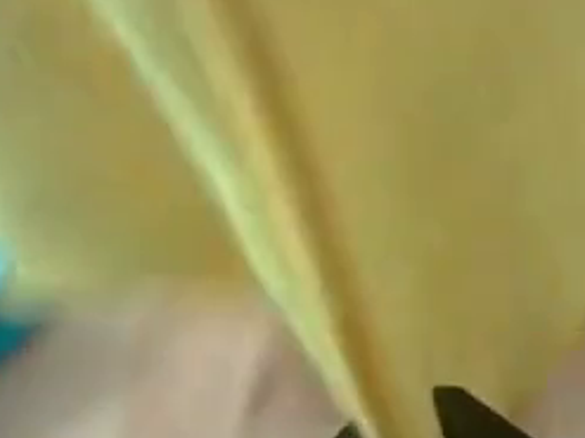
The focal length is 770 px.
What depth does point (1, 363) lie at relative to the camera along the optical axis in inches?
10.37

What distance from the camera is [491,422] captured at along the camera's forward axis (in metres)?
0.088

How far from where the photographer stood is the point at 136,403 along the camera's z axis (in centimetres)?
24.3

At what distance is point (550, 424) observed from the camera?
20.4cm

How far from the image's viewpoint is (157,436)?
0.236 m

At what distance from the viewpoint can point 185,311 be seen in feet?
0.825

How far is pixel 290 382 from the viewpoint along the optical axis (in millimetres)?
232

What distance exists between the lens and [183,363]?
24.4cm
